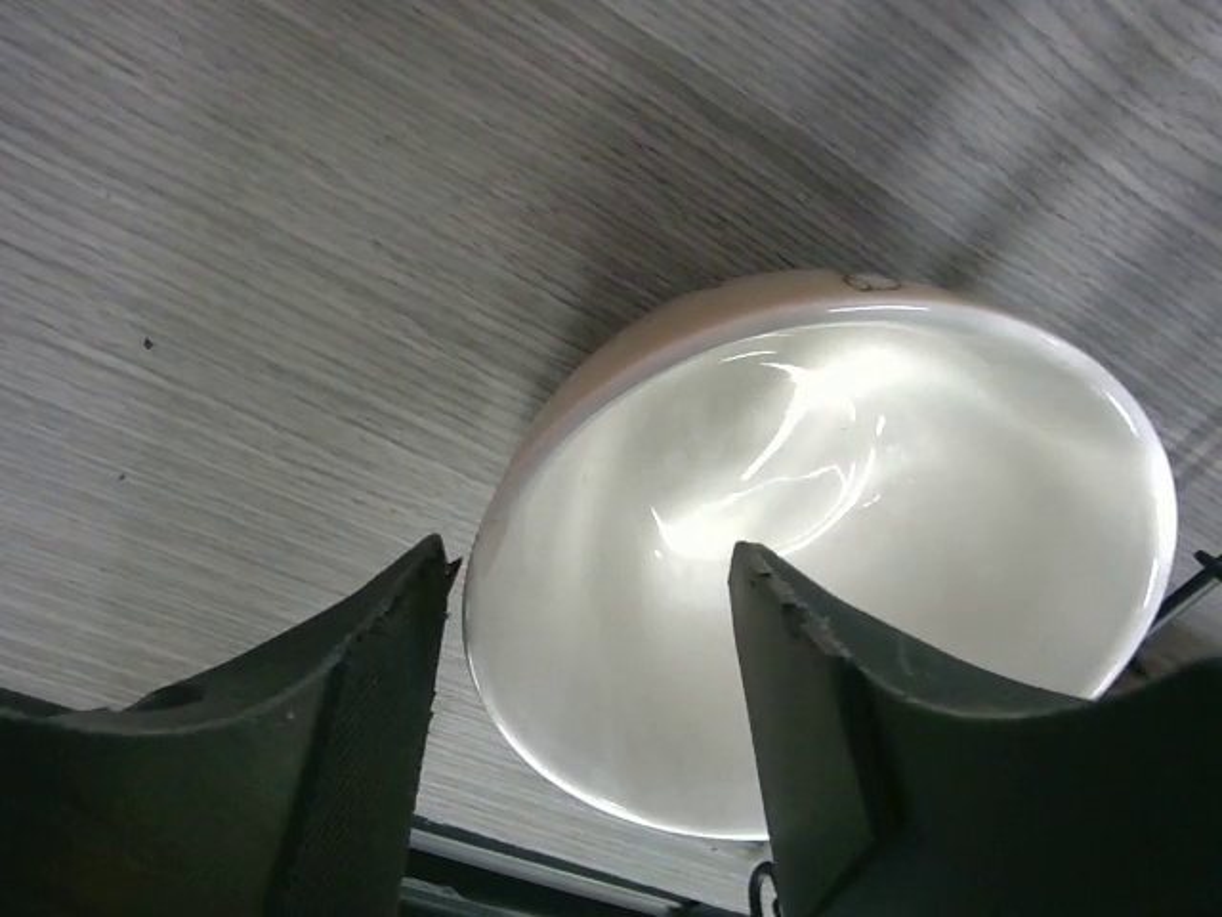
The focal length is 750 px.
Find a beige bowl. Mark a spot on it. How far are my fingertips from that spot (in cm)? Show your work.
Where the fingertips would meet: pixel (595, 554), depth ≈ 14.9 cm
Beige bowl: pixel (940, 459), depth ≈ 15.2 cm
Ahead = object depth − fingertip depth = 15.2 − 14.9 = 0.3 cm
Right of the fingertips ≈ 7.0 cm
Down from the fingertips ≈ -1.9 cm
Straight-line distance = √(ahead² + right² + down²) = √(0.3² + 7.0² + (-1.9)²) = 7.3 cm
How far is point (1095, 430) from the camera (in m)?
0.11
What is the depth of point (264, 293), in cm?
15.6
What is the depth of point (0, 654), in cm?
20.4
